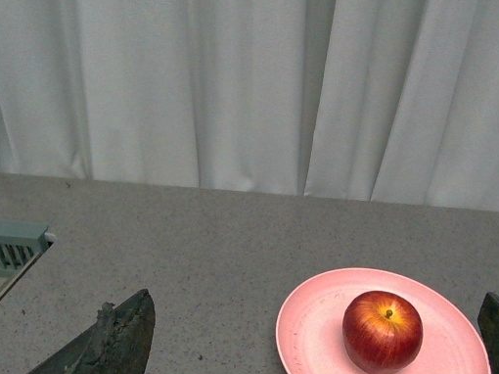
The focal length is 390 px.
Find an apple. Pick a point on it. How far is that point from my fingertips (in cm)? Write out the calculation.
Where the fingertips would meet: pixel (316, 304), depth ≈ 10.2 cm
Apple: pixel (383, 327), depth ≈ 37.1 cm
Forward = object depth - fingertip depth = 37.1 - 10.2 = 26.9 cm
Right of the fingertips ≈ 9.1 cm
Down from the fingertips ≈ 7.1 cm
Straight-line distance = √(forward² + right² + down²) = √(26.9² + 9.1² + 7.1²) = 29.3 cm
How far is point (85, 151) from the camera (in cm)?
72.1
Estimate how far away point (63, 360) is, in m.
0.072
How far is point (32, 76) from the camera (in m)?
0.641
